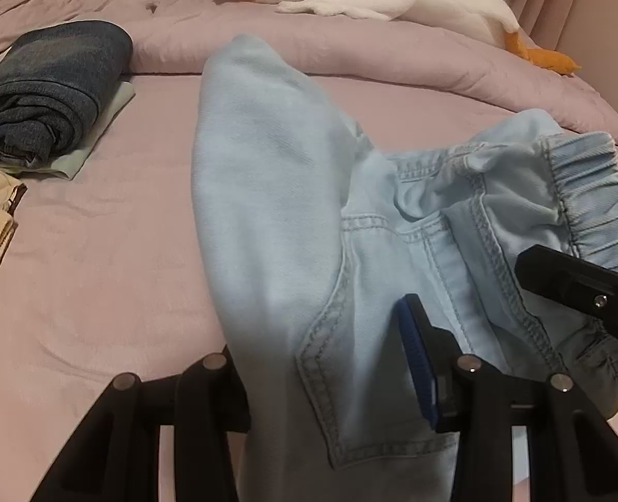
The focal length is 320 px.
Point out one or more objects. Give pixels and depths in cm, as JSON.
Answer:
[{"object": "bed", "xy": [88, 246], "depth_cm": 21.7}]

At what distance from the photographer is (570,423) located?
48mm

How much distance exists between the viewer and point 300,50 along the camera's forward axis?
0.371m

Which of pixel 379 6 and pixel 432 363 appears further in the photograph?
pixel 379 6

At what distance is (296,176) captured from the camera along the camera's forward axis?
136 millimetres

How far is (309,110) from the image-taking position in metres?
0.151

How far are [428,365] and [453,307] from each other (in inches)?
3.62

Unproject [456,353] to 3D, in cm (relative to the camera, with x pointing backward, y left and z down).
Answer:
(-8.7, -4.4, 3.3)

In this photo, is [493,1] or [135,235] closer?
[135,235]

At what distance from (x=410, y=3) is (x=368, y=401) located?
0.624m

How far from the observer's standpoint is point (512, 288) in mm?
146

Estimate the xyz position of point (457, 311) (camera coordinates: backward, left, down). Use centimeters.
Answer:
(-16.4, -8.3, 3.6)

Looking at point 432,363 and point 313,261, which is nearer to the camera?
point 432,363

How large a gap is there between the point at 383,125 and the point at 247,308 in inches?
12.31

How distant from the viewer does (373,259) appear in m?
0.142

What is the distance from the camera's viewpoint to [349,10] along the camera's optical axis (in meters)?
0.416

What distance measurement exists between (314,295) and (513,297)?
4.40 inches

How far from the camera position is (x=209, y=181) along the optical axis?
0.130 m
